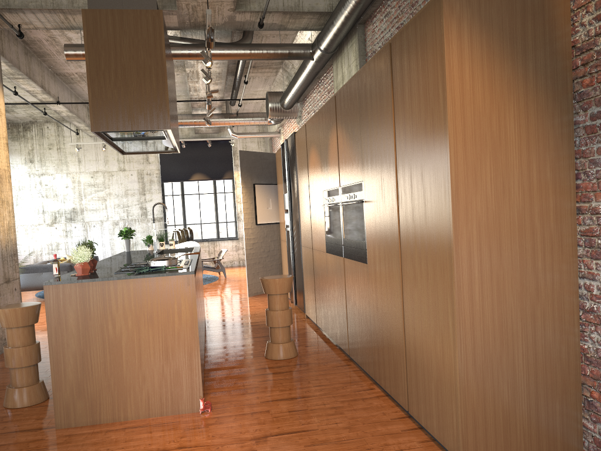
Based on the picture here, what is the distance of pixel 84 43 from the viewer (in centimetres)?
439

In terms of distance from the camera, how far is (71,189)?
17.3m

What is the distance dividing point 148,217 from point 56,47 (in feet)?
26.6

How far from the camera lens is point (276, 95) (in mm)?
12326

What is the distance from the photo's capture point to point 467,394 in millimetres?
3270

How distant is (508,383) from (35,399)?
4338 mm

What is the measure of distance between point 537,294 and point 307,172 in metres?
4.70

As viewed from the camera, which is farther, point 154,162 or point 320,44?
point 154,162

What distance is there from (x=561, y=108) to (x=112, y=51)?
11.6ft

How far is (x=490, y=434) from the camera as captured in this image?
3.31 metres

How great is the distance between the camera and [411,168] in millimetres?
3771

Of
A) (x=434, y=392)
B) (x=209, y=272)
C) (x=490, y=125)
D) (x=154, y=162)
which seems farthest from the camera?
(x=154, y=162)

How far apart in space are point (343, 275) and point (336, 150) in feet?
4.66

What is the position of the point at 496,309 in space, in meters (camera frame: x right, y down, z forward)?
(1.24, 0.42, 3.28)

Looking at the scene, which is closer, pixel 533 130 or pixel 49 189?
pixel 533 130

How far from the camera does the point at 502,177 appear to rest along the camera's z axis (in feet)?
10.7

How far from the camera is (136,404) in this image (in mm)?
4534

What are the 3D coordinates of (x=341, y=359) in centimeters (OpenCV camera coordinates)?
(47, 136, 604)

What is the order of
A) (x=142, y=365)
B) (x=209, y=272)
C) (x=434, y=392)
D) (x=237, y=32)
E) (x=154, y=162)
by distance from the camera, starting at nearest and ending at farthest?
(x=434, y=392)
(x=142, y=365)
(x=237, y=32)
(x=209, y=272)
(x=154, y=162)

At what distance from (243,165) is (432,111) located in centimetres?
801

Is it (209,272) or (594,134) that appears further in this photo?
(209,272)

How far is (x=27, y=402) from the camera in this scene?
503 centimetres

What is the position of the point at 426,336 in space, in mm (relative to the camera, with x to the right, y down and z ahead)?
(900, 672, 3702)
